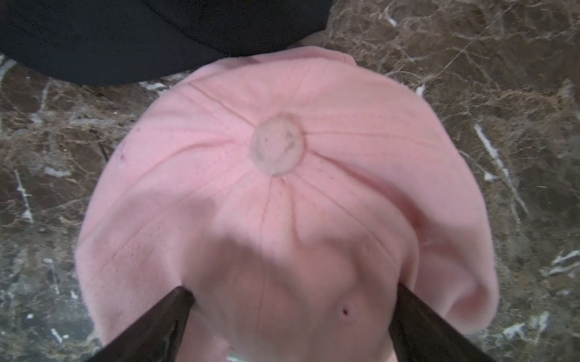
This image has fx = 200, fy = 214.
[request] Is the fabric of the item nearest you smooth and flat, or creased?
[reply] Creased and bunched up
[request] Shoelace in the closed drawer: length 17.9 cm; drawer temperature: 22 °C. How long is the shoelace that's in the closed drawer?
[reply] The shoelace is 17.9 cm long.
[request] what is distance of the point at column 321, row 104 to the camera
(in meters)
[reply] 0.084 m, roughly.
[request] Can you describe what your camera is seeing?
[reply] A pink cap lies on a dark, veined marble-like surface, with part of a black fabric item behind it and dark gripper fingers at the bottom edge.
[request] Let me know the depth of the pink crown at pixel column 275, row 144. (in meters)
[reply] 0.082 m, roughly.
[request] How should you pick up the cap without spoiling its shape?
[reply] Pinch a fold of the soft fabric gently and lift it slowly so the cap isn't crushed.
